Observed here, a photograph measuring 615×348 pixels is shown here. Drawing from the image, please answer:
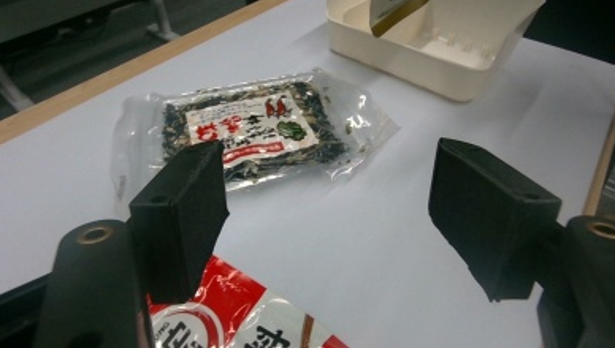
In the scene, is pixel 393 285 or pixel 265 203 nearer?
pixel 393 285

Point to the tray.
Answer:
(447, 73)

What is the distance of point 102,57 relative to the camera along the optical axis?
5.631 feet

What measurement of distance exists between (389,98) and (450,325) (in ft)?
0.877

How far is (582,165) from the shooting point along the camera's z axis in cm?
35.2

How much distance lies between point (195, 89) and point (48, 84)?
5.141 ft

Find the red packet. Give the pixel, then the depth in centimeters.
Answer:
(248, 337), 23.3 centimeters

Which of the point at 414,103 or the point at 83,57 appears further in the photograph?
the point at 83,57

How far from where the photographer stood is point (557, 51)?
51.0 cm

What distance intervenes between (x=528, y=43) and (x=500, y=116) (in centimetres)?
21.0

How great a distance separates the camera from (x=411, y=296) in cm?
25.7

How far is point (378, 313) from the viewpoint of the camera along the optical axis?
24.7 centimetres

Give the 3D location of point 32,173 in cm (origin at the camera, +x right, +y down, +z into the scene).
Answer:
(-27.0, -0.1, 33.4)

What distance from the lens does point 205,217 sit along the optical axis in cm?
9.0

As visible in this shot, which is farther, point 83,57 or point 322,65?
point 83,57

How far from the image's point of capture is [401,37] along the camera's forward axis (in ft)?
1.573

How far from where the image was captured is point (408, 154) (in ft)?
1.172

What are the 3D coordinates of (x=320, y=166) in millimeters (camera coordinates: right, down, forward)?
(13, -7, 323)

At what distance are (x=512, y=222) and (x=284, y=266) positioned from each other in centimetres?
21.6
